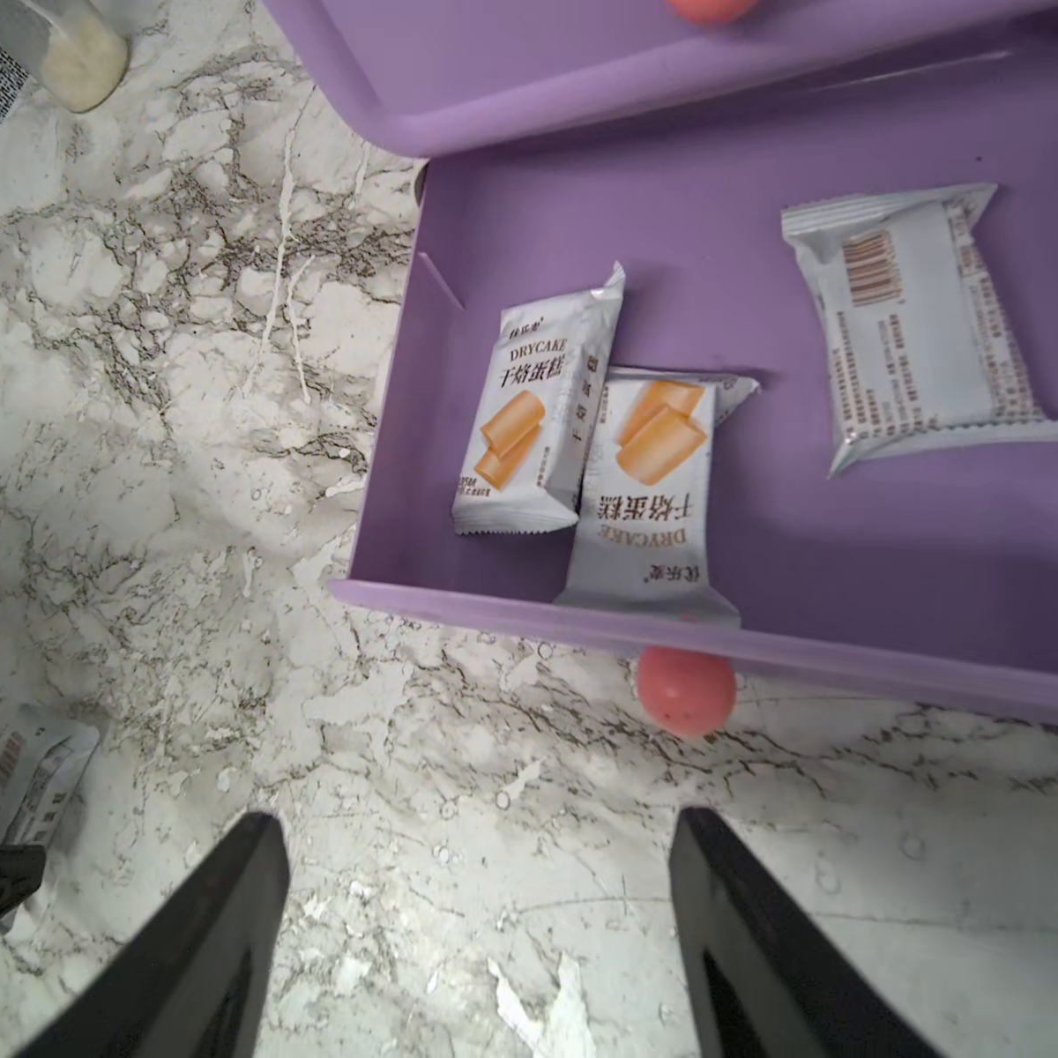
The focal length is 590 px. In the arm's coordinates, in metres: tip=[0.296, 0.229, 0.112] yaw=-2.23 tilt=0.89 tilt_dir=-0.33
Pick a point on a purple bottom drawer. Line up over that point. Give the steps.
Purple bottom drawer: at (1046, 582)
Going straight down, the gripper lands at: (602, 803)
Offset right in the picture ≈ 0.120 m
Offset up in the picture ≈ 0.052 m
Picture right, in the arm's axes = (cos(yaw), sin(yaw)) = (cos(-2.23), sin(-2.23)) = (-0.612, -0.790)
Picture up, in the arm's axes = (-sin(yaw), cos(yaw)) = (0.790, -0.612)
Move = offset right · picture right + offset up · picture up = 0.120 · (-0.612, -0.790) + 0.052 · (0.790, -0.612) = (-0.032, -0.127) m
Target = tip + move = (0.296, 0.229) + (-0.032, -0.127) = (0.264, 0.102) m
Distance to move = √((-0.032)² + (-0.127)²) = 0.131 m
Lined up to begin with (within 0.02 m)? 0.131 ≥ 0.02, so no
